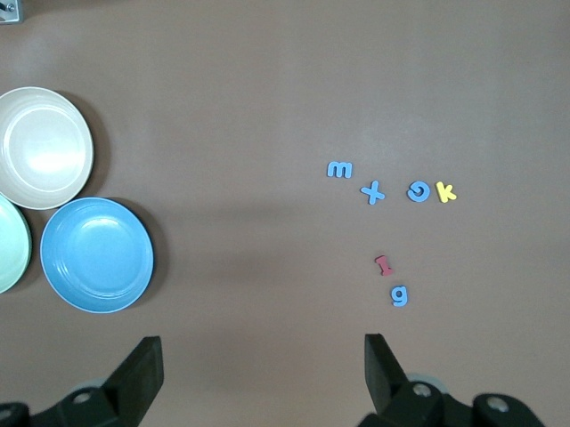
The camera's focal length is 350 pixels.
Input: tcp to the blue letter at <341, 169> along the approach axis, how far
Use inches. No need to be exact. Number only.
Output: 15
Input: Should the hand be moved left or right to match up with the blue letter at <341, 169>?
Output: right
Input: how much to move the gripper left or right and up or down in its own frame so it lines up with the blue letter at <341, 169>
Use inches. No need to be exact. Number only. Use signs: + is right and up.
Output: [4, 3]
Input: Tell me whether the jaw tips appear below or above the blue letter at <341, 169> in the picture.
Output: below
